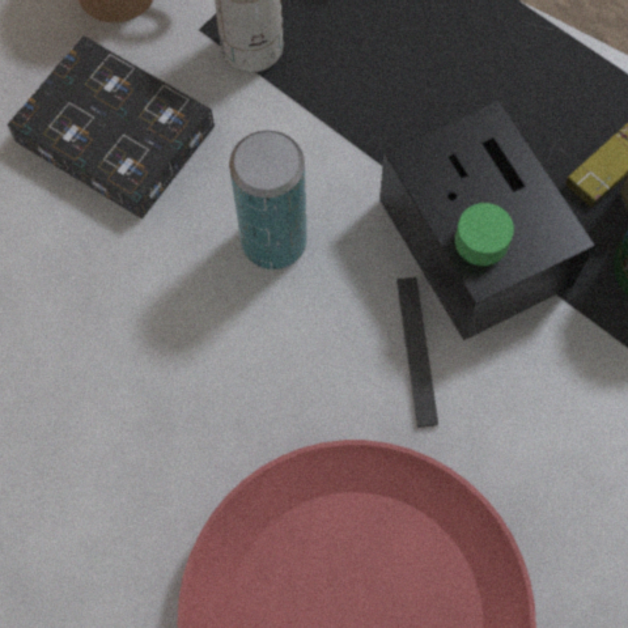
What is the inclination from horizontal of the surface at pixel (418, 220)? ~89°
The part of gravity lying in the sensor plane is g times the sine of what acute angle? ~21°
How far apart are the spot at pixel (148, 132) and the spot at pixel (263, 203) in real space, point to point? ~17 centimetres
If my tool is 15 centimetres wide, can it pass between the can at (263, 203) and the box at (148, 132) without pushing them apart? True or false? false
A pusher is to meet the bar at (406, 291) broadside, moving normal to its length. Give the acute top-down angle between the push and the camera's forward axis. ~84°
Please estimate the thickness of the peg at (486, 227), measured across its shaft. ~4 centimetres
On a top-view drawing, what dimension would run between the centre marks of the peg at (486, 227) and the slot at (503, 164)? ~7 centimetres
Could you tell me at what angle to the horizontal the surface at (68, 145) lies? ~0°
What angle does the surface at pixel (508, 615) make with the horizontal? ~44°
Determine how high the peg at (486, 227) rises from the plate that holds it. ~2 centimetres
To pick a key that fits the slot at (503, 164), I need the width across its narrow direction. ~1 centimetre
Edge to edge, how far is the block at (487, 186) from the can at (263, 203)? ~7 centimetres
